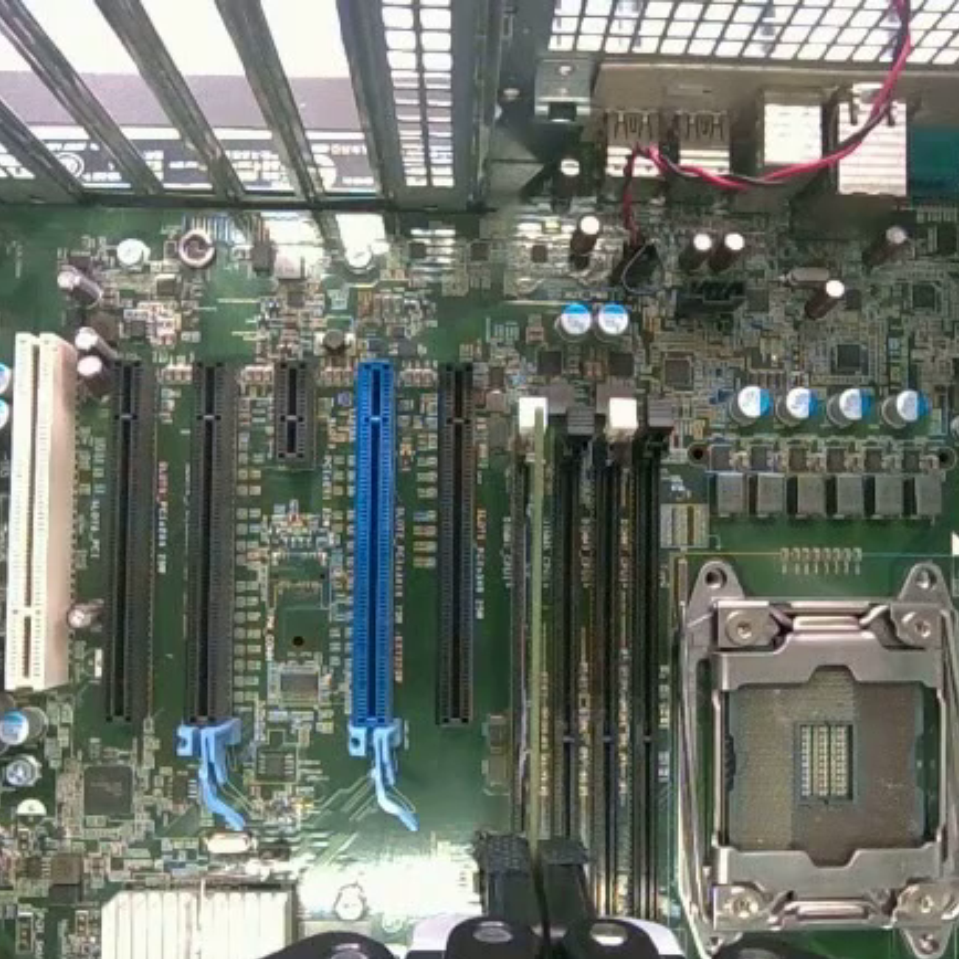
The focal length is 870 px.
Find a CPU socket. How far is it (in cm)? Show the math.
Position in the image: (831, 805)
Edges: (834, 926), (837, 598)
Span in the image = sqrt((837 - 834)**2 + (926 - 598)**2) = 328 px
Real span ~ 8.3 cm
Depth = focal length * real span / span in the image = 870 * 8.3 / 328 = 22.0 cm
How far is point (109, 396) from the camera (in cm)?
21.5
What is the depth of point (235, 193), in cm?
22.0
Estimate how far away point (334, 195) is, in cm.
22.1
